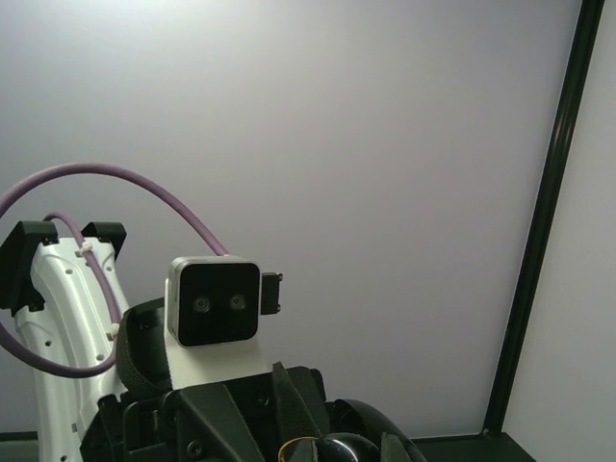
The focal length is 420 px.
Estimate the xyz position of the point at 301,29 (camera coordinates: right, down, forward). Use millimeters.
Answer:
(-9, -325, 672)

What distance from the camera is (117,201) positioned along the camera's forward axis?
671 mm

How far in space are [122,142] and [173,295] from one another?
1.721 feet

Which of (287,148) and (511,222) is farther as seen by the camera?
(511,222)

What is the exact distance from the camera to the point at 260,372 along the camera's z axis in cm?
20.7

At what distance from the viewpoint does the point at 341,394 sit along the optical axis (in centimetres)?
81.3

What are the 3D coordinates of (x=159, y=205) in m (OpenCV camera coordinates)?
(-0.236, -0.041, 0.684)

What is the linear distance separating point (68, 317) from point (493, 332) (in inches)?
31.87

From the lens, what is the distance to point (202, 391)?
0.600ft

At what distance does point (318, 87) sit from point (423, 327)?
507mm

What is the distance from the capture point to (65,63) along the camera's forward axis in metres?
0.615

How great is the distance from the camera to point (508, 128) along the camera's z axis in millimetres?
792

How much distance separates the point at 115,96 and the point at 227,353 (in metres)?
0.557

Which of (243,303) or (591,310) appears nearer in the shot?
(243,303)

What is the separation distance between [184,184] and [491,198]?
582 millimetres

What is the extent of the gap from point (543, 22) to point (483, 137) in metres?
0.248

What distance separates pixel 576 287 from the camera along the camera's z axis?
0.752 metres

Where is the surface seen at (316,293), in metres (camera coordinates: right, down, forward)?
(0.017, 0.114, 0.769)

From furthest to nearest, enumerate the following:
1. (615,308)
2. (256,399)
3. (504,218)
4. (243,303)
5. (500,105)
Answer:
(504,218)
(500,105)
(615,308)
(243,303)
(256,399)

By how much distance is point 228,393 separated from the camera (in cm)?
18.4

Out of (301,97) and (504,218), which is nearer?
(301,97)

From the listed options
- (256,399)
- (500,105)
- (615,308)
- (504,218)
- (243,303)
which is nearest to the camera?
(256,399)

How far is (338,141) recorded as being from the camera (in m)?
0.723
